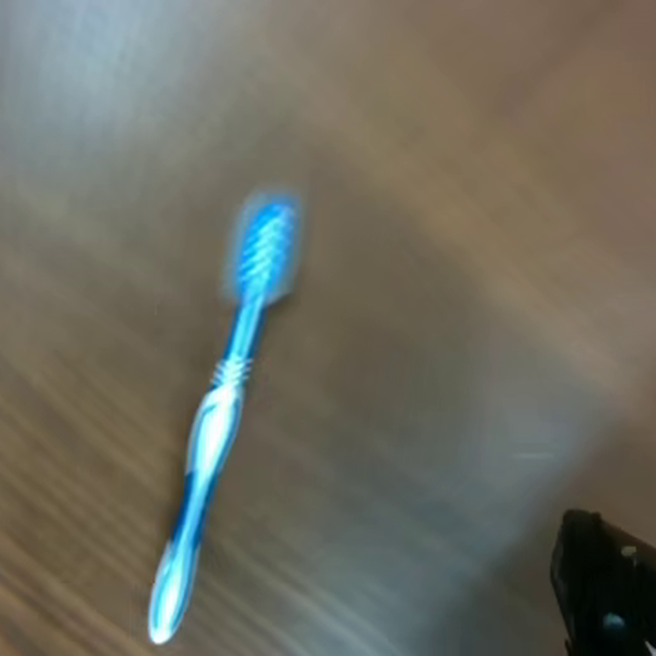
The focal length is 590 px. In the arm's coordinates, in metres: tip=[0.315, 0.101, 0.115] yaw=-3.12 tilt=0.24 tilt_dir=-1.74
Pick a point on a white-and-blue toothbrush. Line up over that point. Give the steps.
White-and-blue toothbrush: at (257, 279)
Spot straight below the gripper: (253, 347)
Error right in the image ≈ 0.002 m
Error up in the image ≈ 0.026 m
Image right, in the arm's axes = (cos(yaw), sin(yaw)) = (cos(-3.12), sin(-3.12)) = (-1.000, -0.022)
Image up, in the arm's axes = (-sin(yaw), cos(yaw)) = (0.022, -1.000)
Move = error right × image right + error up × image up = 0.002 × (-1.000, -0.022) + 0.026 × (0.022, -1.000) = (-0.001, -0.026) m
Target = tip + move = (0.315, 0.101) + (-0.001, -0.026) = (0.314, 0.075) m
Distance to move = √((-0.001)² + (-0.026)²) = 0.026 m
Lined up before the move (within 0.02 m)? 0.026 ≥ 0.02, so no
